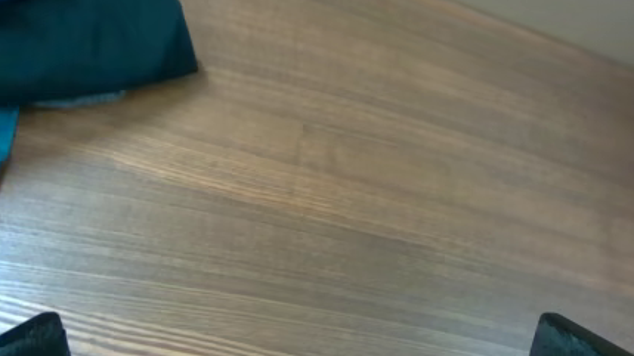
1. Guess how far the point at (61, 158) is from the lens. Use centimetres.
I'd say 38.7 centimetres.
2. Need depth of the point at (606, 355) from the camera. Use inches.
3.0 inches from the camera.
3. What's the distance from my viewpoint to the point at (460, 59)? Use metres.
0.616 metres.
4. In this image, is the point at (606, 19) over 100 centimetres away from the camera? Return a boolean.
false
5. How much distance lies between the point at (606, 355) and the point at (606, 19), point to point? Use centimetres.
That's roughly 73.7 centimetres.
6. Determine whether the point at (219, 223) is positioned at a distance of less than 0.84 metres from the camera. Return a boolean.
true
